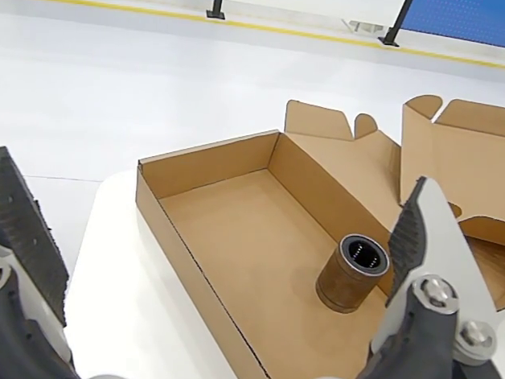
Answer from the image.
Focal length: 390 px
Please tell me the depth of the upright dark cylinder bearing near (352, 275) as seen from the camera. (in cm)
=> 36.5cm, roughly.
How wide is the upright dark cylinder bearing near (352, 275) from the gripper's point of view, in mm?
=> Something like 49mm.
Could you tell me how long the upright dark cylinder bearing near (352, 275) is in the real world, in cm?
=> 8.4cm.
